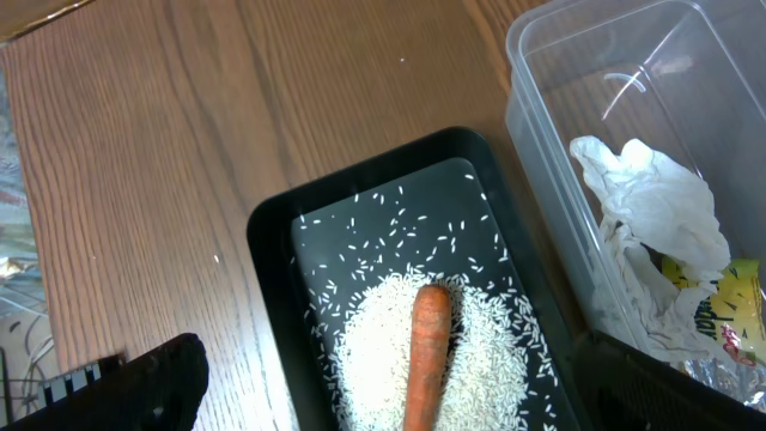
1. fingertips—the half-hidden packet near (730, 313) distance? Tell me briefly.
approx 280 mm
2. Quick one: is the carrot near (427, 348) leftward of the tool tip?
Nope
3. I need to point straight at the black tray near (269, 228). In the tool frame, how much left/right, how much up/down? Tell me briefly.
Move 91 mm left and 70 mm down.
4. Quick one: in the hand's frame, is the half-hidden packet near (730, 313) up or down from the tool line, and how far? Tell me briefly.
Move the gripper 97 mm down.
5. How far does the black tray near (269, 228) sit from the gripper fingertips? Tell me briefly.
My estimate: 229 mm.
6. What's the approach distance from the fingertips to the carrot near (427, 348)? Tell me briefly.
129 mm.
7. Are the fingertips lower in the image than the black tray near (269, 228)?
Yep.
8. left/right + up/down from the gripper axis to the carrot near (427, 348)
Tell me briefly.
The gripper should go 29 mm right and 127 mm down.
